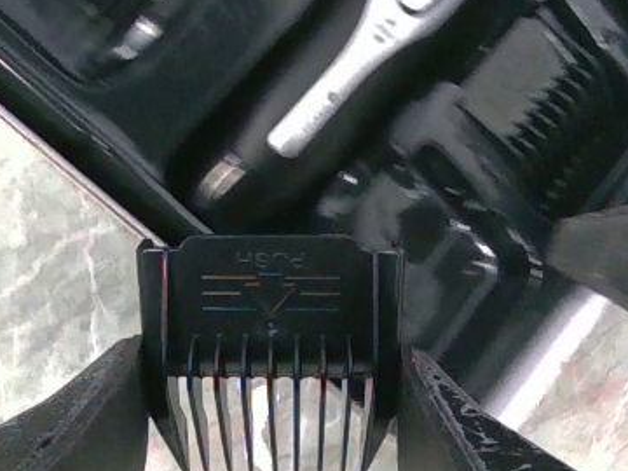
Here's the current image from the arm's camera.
**Question:** Let me know the depth of pixel (321,129).
**Answer:** Around 196 mm.

**Question:** Could you estimate how far pixel (349,224) is from the camera?
**Answer:** Around 201 mm.

**Question:** Please estimate how far pixel (349,224) lies from pixel (105,117).
**Answer:** Around 68 mm.

**Question:** What's the depth of pixel (217,245) in this frame?
**Answer:** Around 139 mm.

**Question:** Which is at a greater distance from the camera, pixel (416,67) or pixel (105,117)?
**Answer:** Pixel (416,67).

**Question:** Pixel (109,341) is less than 500 mm from camera, true?
**Answer:** Yes.

**Question:** Estimate how far from the lens pixel (257,257) is.
**Answer:** Around 140 mm.

**Question:** how far pixel (109,341) from pixel (416,67)
**Answer:** Around 123 mm.

